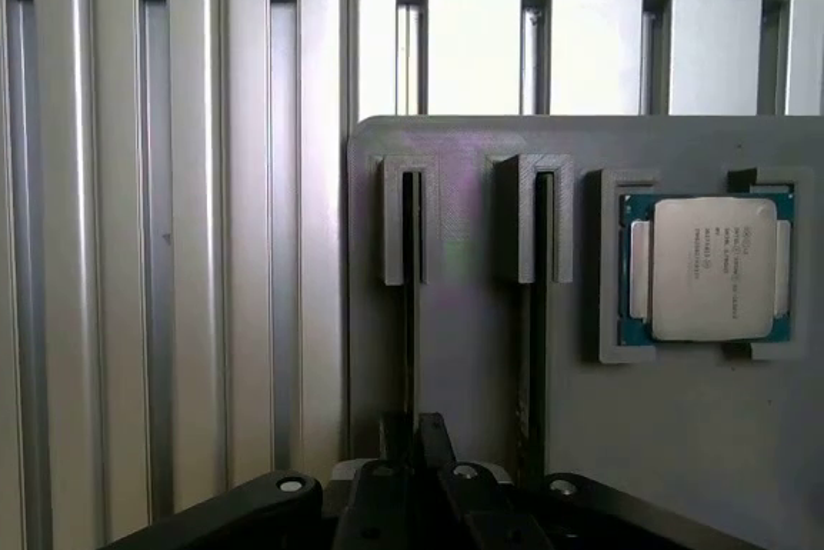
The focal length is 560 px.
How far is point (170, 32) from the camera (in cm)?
17.4
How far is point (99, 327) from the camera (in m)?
0.180
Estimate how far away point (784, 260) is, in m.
0.165
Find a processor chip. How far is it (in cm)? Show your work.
Pixel: (714, 242)
Edges: (713, 197), (713, 340)
Size in pixels = 340 - 197 = 143 px
Actual size: about 4.2 cm
Depth = focal length * actual size / size in pixels = 560 * 4.2 / 143 = 16.4 cm
